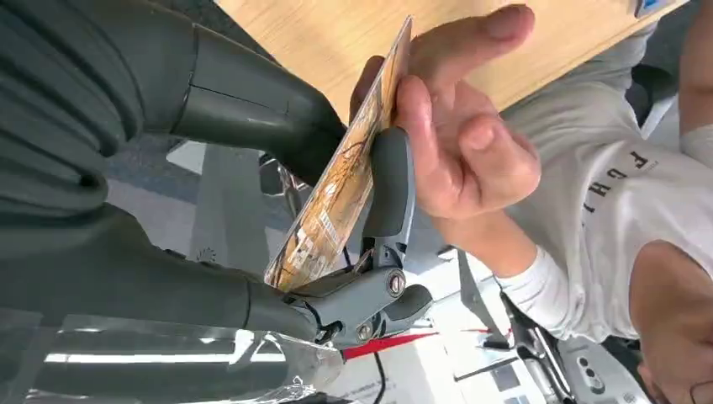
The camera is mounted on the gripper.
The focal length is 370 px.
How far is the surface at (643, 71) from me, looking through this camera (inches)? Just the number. 33.6
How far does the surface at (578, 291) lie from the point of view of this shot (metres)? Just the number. 0.627
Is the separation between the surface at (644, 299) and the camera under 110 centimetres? yes
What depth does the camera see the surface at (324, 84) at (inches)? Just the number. 15.2
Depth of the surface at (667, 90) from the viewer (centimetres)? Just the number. 81.7
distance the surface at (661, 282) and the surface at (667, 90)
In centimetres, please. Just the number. 51.1
